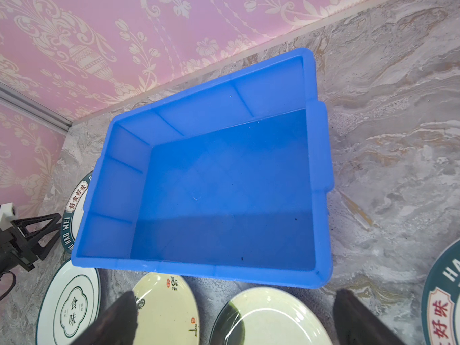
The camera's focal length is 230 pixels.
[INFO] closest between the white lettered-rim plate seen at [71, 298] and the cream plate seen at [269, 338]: the cream plate
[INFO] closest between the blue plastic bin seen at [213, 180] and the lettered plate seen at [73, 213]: the blue plastic bin
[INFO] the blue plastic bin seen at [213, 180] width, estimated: 24 cm
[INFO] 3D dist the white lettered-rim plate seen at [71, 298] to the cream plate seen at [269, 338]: 40 cm
